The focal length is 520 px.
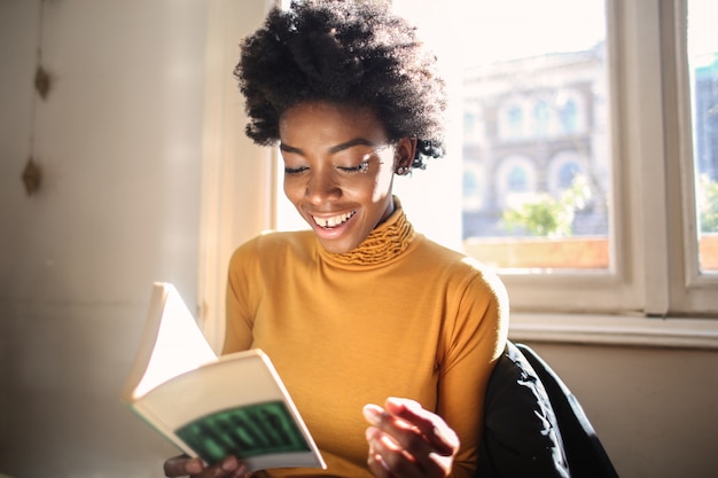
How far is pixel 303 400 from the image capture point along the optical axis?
3.01 feet

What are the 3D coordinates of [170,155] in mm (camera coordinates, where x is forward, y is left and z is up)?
(1498, 541, 240)

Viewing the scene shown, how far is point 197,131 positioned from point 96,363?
742 mm

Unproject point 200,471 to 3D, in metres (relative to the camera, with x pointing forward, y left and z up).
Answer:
(0.74, 0.22, -0.33)

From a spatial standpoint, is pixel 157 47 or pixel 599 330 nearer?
pixel 599 330

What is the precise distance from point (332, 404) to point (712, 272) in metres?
0.92

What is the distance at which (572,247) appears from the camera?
1.51 m

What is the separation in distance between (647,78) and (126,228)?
4.70 ft

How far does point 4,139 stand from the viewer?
167 cm

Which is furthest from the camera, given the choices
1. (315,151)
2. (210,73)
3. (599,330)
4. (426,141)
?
(210,73)

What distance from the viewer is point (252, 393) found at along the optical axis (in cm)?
61

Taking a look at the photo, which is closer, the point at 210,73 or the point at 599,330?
the point at 599,330

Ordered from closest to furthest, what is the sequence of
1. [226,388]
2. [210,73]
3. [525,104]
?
[226,388]
[210,73]
[525,104]

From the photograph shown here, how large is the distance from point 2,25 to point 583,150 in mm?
1880

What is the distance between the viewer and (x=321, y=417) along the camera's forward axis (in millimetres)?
900

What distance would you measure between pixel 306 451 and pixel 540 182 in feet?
4.80

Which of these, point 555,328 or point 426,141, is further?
point 555,328

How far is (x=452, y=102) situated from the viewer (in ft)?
4.83

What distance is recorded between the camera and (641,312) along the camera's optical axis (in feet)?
4.04

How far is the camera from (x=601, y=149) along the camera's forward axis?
1.52 m

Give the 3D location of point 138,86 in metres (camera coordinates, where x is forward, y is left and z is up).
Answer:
(1.55, 0.66, 0.45)

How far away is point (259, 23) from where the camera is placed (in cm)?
139

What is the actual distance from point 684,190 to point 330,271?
2.73 ft
